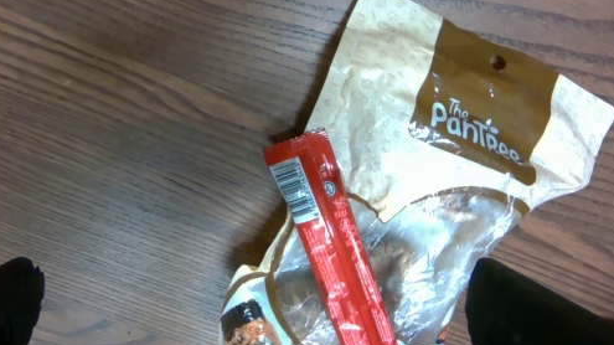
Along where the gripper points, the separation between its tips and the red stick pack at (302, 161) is 4.2 inches.
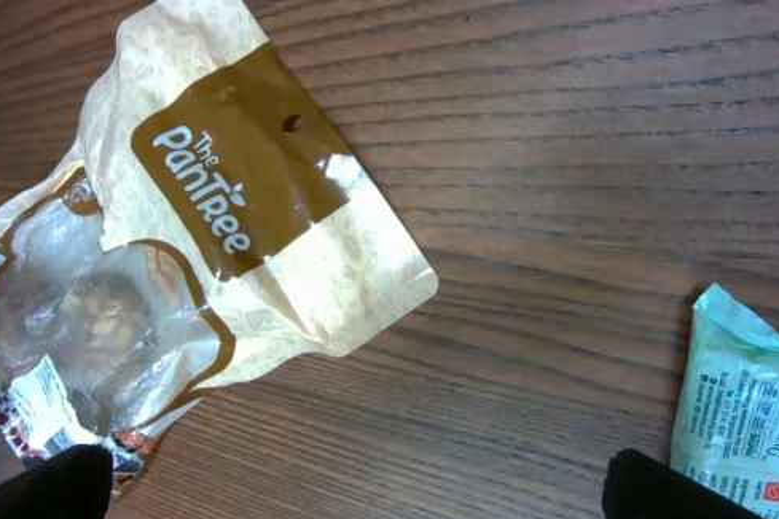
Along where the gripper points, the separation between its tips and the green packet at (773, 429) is 1.3 inches.
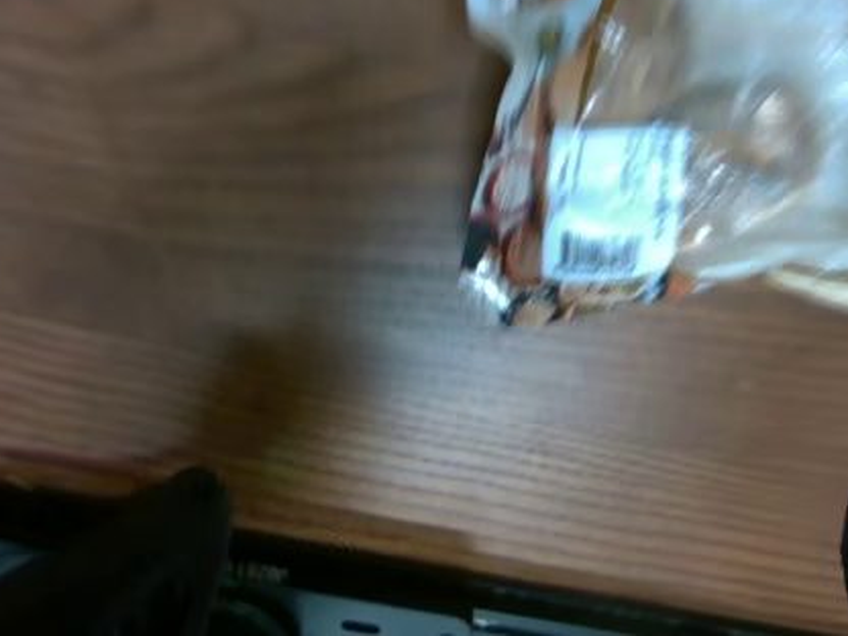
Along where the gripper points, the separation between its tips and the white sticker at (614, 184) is 4.3 inches.
